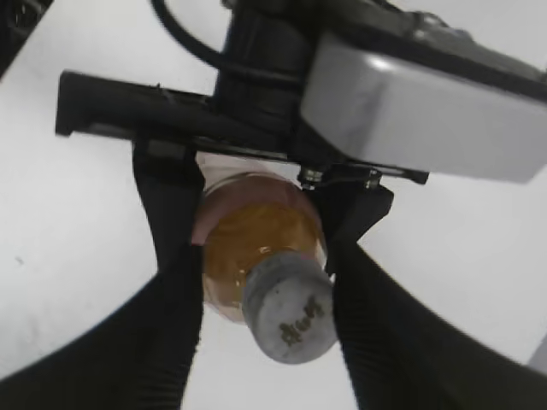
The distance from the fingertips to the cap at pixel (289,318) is 0.5 inches.
